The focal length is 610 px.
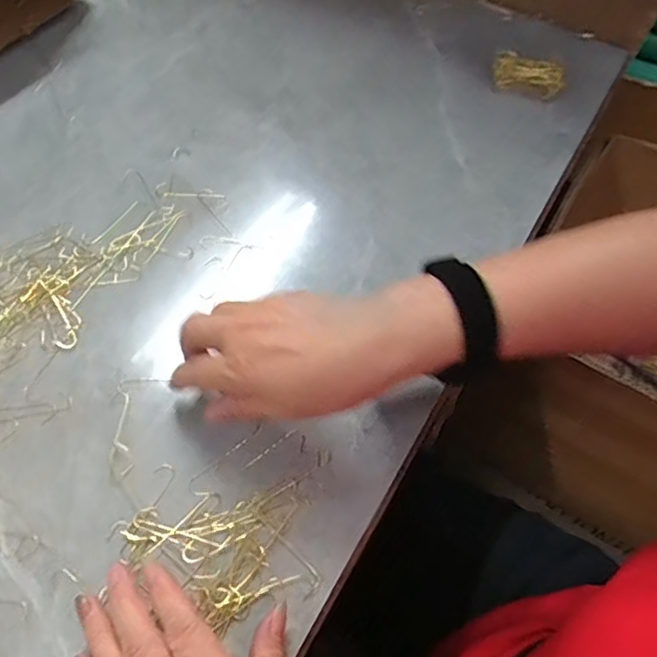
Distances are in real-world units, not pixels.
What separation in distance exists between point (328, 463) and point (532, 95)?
19.09 inches

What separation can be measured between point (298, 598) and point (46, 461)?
0.596ft

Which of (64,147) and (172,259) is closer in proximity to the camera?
(172,259)

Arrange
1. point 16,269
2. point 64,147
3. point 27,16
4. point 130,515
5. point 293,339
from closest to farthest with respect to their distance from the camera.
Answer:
point 293,339 → point 130,515 → point 16,269 → point 64,147 → point 27,16

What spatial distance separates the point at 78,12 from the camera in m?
0.67

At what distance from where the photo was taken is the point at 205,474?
387 mm

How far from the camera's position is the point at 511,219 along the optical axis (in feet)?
1.81

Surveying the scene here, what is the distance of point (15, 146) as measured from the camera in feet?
1.80

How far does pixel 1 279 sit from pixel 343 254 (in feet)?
0.88

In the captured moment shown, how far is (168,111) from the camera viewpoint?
0.60m

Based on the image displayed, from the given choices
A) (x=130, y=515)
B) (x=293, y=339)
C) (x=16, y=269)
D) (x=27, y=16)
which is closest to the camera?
(x=293, y=339)

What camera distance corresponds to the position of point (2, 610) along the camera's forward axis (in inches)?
13.06

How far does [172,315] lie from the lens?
45.8 centimetres

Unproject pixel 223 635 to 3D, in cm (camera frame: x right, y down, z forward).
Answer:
(-5.8, 17.0, 33.2)

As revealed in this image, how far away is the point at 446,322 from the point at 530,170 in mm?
341

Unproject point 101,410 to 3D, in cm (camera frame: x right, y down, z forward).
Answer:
(-15.4, 5.5, 40.6)

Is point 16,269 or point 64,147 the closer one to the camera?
point 16,269

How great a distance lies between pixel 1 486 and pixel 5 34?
486 millimetres

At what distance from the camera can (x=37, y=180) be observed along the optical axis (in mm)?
526

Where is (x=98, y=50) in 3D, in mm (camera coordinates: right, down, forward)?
(-244, -295, 644)

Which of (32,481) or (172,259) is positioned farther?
(172,259)

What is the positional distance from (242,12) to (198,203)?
0.32m

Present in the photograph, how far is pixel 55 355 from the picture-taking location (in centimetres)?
42.7
